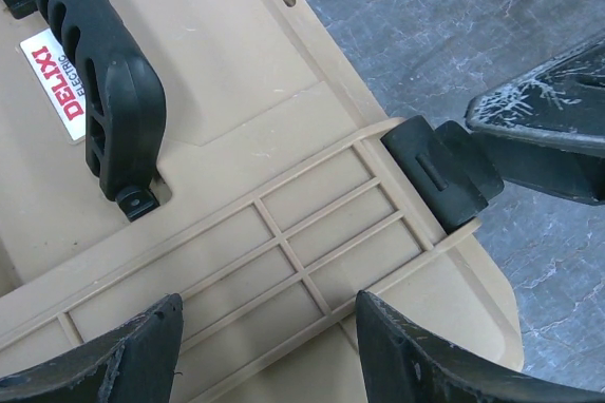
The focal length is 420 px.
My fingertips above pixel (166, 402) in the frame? Yes.
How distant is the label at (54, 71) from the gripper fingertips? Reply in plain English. The label at (54, 71) is located 152 millimetres from the end effector's fingertips.
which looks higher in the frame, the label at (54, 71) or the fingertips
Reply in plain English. In the frame, the label at (54, 71) appears higher than the fingertips.
